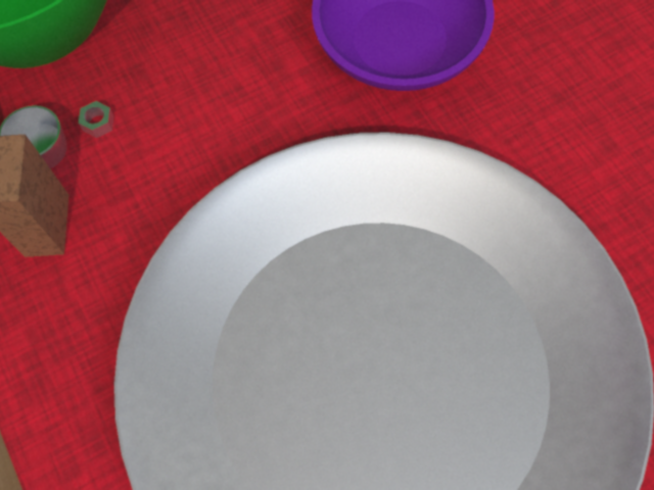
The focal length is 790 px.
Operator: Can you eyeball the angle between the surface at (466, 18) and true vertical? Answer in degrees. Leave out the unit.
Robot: 45
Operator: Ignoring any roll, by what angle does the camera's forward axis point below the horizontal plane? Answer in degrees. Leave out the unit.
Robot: 66
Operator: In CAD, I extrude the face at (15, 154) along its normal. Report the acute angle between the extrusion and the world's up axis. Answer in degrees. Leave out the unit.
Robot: 2
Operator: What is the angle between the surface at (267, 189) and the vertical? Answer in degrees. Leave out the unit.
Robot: 59
